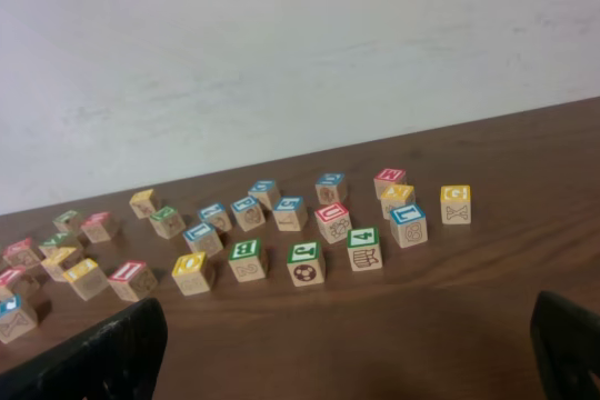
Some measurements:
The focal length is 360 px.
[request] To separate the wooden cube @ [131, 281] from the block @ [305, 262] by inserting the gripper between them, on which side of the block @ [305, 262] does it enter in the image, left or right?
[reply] left
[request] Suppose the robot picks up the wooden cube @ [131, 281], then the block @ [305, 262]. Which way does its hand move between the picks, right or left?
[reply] right
